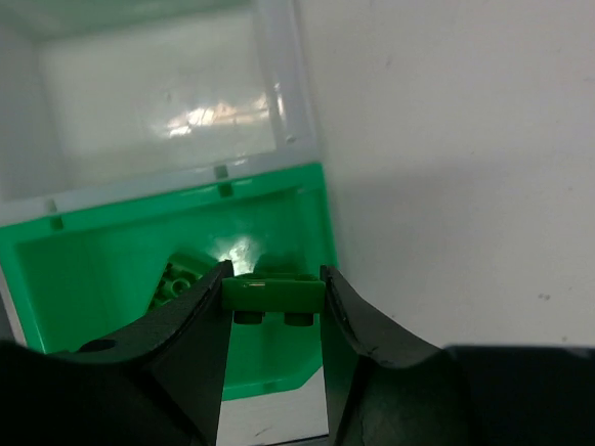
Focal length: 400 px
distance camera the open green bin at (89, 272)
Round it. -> ~27 cm.
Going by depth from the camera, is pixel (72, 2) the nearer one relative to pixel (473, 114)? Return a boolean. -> True
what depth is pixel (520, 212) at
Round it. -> ~30 cm.
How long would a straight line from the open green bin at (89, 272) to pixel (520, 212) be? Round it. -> ~31 cm.
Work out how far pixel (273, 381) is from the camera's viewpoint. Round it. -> ~22 cm.
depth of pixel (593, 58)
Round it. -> ~28 cm.
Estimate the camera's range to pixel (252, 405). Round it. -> ~31 cm.
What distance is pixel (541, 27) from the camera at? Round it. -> ~27 cm.
